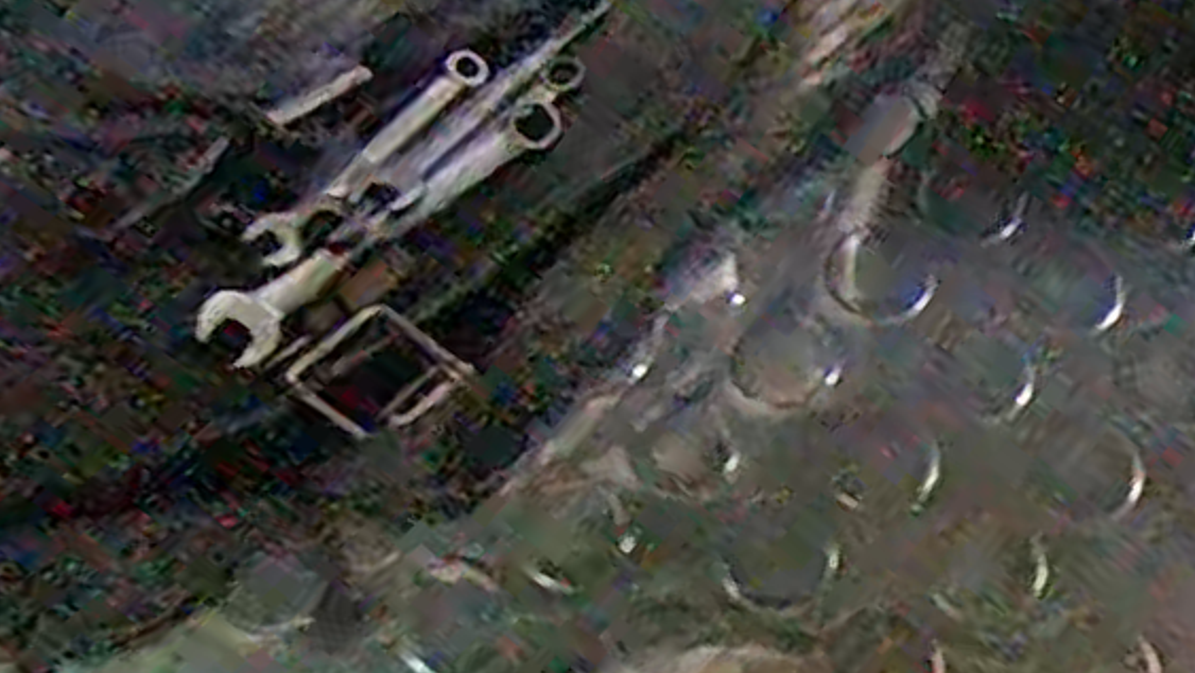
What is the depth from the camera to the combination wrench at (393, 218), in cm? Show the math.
Edges: (202, 342), (555, 98)
Actual span parallel to the image plane ≈ 16.7 cm
Span in pixels = √((555 - 202)² + (342 - 98)²) = 429 px
Focal length ≈ 1330 px
Distance = focal length × actual span / span in pixels = 1330 × 16.7 / 429 = 51.8 cm
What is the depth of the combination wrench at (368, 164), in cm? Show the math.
Edges: (260, 255), (487, 62)
Actual span parallel to the image plane ≈ 11.8 cm
Span in pixels = √((487 - 260)² + (255 - 62)²) = 298 px
Distance = focal length × actual span / span in pixels = 1330 × 11.8 / 298 = 52.7 cm
